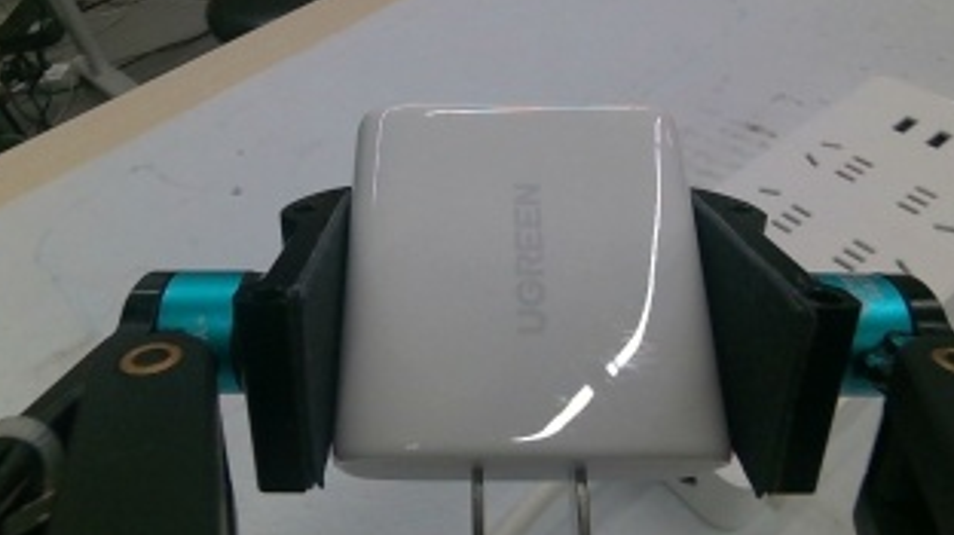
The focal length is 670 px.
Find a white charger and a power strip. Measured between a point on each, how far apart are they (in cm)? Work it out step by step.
White charger: pixel (530, 365), depth ≈ 7.2 cm
Power strip: pixel (906, 181), depth ≈ 25.8 cm
Difference across the image ≈ 17.2 cm
Depth difference = 25.8 - 7.2 = 18.6 cm
Total distance = √(difference across the image² + depth difference²) = √(17.2² + 18.6²) = 25.3 cm
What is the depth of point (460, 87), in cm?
38.9
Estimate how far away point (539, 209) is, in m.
0.080
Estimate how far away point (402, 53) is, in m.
0.423
